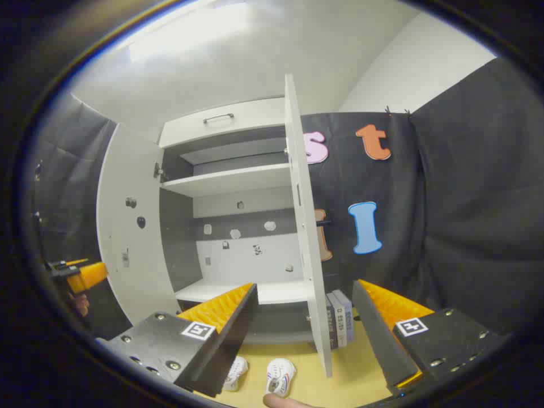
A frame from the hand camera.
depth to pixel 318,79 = 144.7 centimetres
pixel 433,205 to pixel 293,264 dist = 86.5 centimetres
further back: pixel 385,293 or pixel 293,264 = pixel 293,264
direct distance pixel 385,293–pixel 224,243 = 74.7 centimetres
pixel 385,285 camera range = 80.0 centimetres
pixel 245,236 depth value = 76.9 centimetres
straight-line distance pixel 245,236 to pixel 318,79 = 186.7 centimetres
